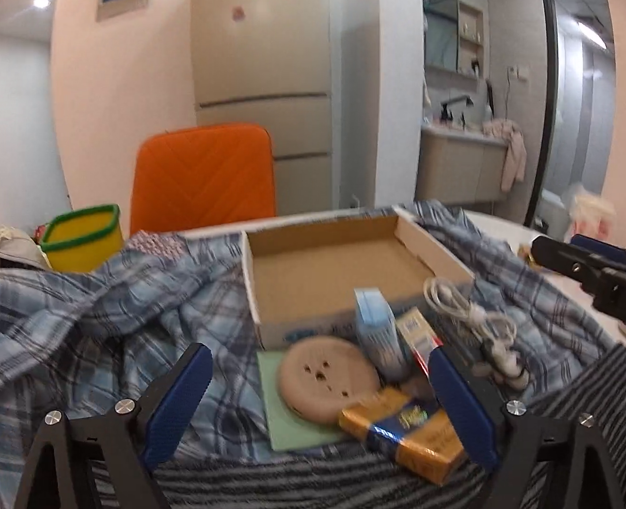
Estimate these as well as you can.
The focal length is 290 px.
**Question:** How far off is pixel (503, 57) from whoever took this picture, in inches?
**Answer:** approximately 55.1 inches

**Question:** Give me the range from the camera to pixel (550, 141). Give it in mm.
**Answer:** approximately 1344 millimetres

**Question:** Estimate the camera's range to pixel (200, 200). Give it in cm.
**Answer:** approximately 56.4 centimetres

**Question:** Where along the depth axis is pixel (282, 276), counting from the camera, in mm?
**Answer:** approximately 363 millimetres

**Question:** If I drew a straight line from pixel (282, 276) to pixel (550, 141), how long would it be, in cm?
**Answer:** approximately 207.5 centimetres

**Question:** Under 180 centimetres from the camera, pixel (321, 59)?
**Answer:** yes

